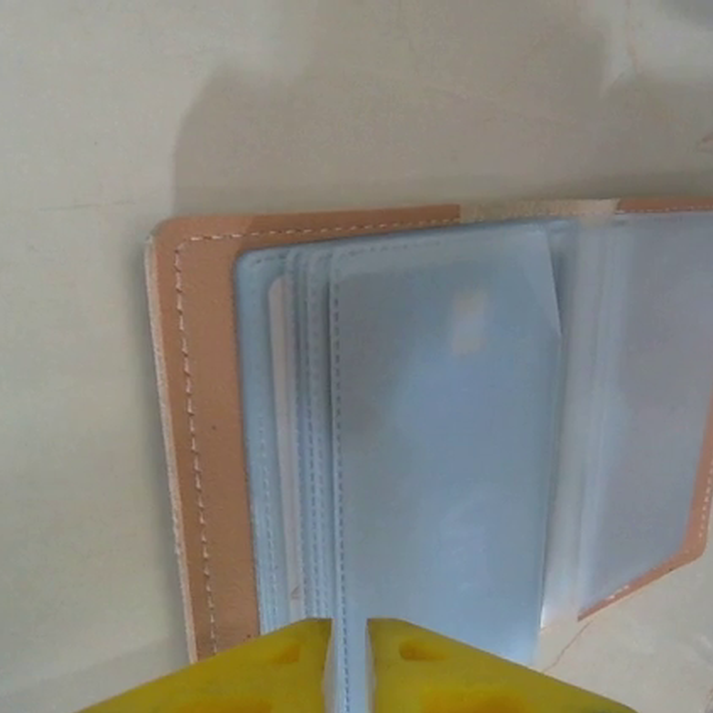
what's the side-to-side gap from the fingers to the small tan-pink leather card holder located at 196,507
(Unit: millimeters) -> 23 mm left
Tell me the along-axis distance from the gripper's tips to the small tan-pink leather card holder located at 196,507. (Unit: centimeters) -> roughly 1.4 cm
